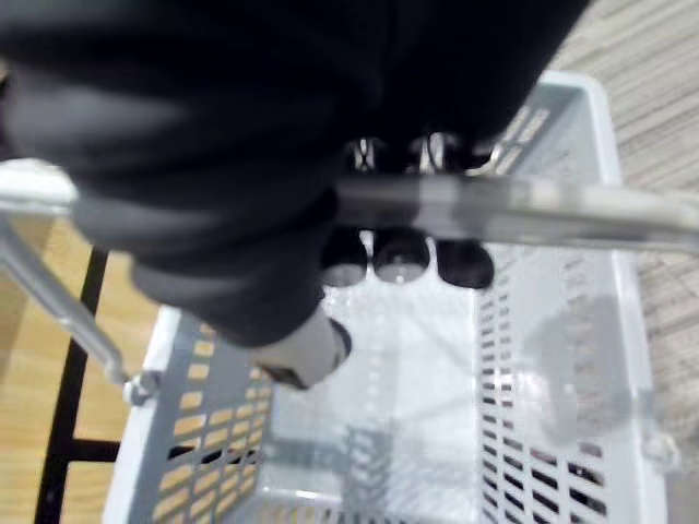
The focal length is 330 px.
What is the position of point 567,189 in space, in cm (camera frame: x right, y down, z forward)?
(5.2, -2.0, 7.5)

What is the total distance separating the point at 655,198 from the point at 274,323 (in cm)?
9.3

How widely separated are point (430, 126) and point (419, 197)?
0.015 m

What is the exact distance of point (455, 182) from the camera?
7.4 centimetres

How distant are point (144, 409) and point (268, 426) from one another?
166 mm

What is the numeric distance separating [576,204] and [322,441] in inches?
11.60

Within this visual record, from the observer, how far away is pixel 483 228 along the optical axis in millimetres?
79

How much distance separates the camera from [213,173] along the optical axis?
0.046m

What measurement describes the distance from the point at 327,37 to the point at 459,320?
0.318 meters

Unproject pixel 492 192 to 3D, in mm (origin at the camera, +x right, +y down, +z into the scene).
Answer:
(34, -19, 74)

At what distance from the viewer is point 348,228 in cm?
8.4

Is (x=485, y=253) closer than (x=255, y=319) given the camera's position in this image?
No

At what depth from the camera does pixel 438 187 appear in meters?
0.074

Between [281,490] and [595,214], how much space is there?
12.74 inches

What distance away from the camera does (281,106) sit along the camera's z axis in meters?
0.044

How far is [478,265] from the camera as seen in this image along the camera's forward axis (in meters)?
0.095

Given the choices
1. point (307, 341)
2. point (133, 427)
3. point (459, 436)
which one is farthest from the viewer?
point (459, 436)

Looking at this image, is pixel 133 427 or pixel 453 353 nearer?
pixel 133 427

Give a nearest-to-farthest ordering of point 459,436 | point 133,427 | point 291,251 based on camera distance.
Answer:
1. point 291,251
2. point 133,427
3. point 459,436

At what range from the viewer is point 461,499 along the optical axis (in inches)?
11.30

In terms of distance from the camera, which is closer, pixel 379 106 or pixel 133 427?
pixel 379 106

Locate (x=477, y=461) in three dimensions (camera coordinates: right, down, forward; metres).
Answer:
(0.121, 0.165, 0.292)

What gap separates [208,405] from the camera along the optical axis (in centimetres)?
21.0
